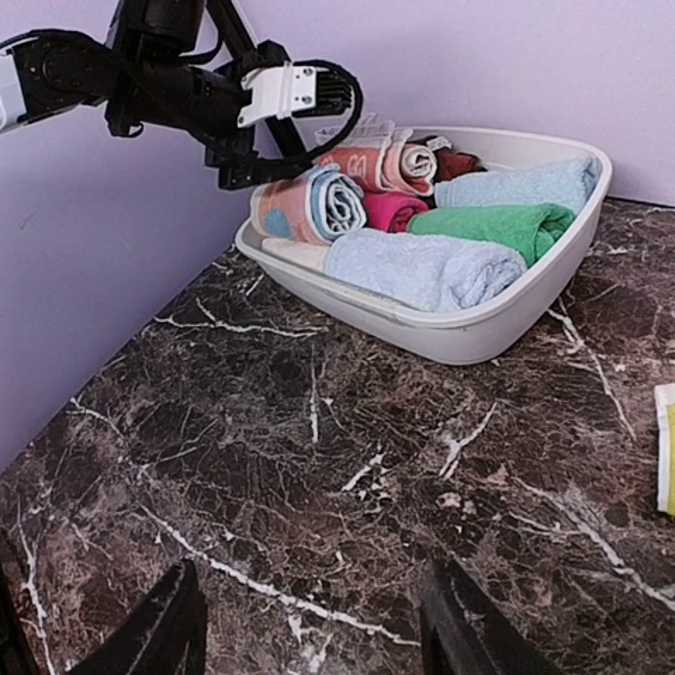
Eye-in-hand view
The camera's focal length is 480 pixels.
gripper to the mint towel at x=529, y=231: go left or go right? Right.
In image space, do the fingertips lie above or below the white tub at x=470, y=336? Below.
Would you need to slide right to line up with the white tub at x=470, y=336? Yes.
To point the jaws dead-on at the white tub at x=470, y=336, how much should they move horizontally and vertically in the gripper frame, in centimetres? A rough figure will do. Right by 11cm, down by 5cm.
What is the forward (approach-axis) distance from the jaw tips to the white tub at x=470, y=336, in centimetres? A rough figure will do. Around 23cm.
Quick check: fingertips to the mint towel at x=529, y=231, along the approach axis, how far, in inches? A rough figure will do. Around 10in.
